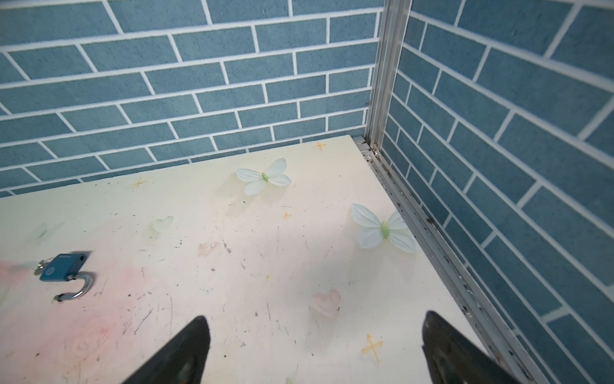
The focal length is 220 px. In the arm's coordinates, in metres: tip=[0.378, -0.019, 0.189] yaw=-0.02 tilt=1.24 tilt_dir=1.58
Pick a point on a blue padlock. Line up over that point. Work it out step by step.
Blue padlock: at (60, 269)
Spot straight below the gripper: (320, 382)
Error right in the image ≈ -0.359 m
Error up in the image ≈ 0.119 m
Image right, in the arm's axes = (cos(yaw), sin(yaw)) = (cos(-0.02), sin(-0.02)) = (1.000, -0.020)
Image up, in the arm's axes = (-sin(yaw), cos(yaw)) = (0.020, 1.000)
Move = error right * image right + error up * image up = -0.359 * (1.000, -0.020) + 0.119 * (0.020, 1.000) = (-0.357, 0.126) m
Target = tip + move = (0.378, -0.019) + (-0.357, 0.126) = (0.021, 0.107) m
Length of the move = sqrt((-0.357)^2 + 0.126^2) = 0.379 m
Lined up to begin with (within 0.02 m)? 0.379 >= 0.02, so no
